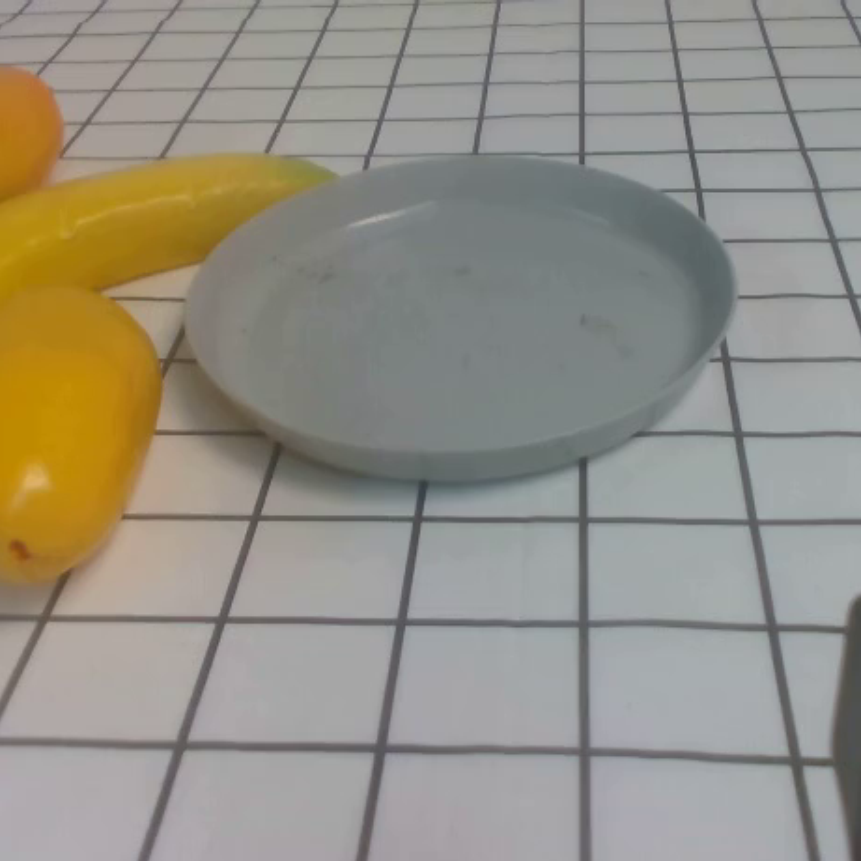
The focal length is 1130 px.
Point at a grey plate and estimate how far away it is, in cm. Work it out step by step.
Position in the image: (443, 318)
Edges: (187, 318), (729, 318)
Size in the image = 729 - 187 = 542 px
Physical size ~ 18.8 cm
Depth = focal length * physical size / size in the image = 1130 * 18.8 / 542 = 39.2 cm
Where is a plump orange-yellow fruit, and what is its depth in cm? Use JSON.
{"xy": [32, 409], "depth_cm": 29.9}
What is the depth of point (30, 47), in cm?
66.7
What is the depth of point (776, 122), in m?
0.541
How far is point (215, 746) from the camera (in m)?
0.279
